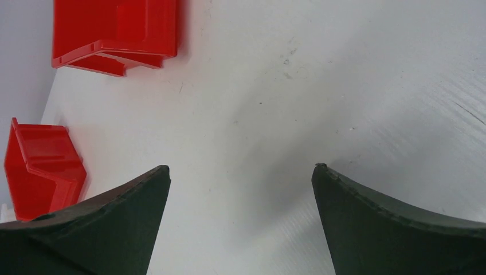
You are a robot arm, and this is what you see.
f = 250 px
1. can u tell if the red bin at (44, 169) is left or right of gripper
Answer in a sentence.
Relative to the end effector, the red bin at (44, 169) falls on the left.
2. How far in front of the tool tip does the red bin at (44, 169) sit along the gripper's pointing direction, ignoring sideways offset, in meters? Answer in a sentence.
The along-axis distance from the fingertips to the red bin at (44, 169) works out to 0.131m.
